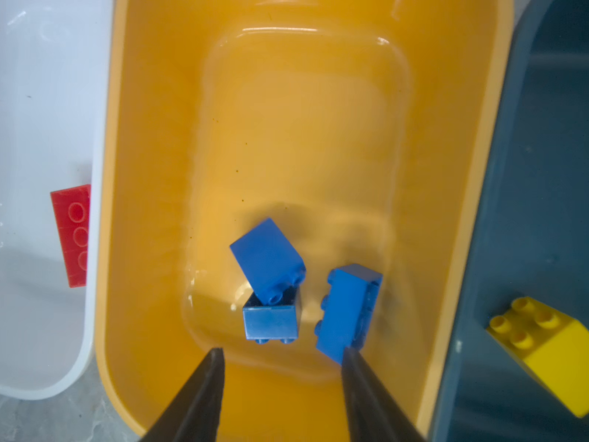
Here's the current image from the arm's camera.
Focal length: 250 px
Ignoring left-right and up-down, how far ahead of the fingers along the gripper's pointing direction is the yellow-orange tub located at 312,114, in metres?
0.115 m
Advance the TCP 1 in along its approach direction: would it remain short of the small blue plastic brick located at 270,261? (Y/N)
Y
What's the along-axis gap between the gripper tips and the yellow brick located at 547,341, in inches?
1.0 in
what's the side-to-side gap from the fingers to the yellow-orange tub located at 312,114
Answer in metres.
0.021 m to the right
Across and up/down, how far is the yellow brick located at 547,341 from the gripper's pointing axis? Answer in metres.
0.138 m to the right and 0.022 m down
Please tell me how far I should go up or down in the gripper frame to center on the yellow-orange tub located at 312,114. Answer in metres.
0.072 m up
